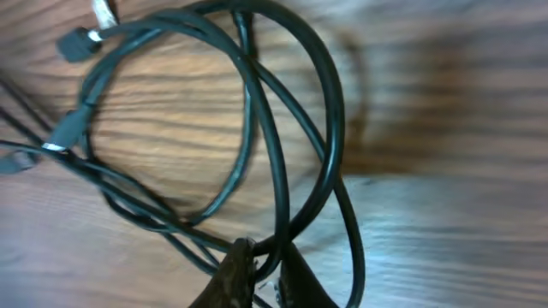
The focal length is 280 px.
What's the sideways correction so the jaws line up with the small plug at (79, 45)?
9.4 cm left.
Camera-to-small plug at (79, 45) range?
Around 13.4 cm.
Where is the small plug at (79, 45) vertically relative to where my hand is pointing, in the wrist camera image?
6.3 cm up.
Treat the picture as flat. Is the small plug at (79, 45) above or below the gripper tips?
Above.
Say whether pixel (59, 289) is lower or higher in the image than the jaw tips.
Lower.
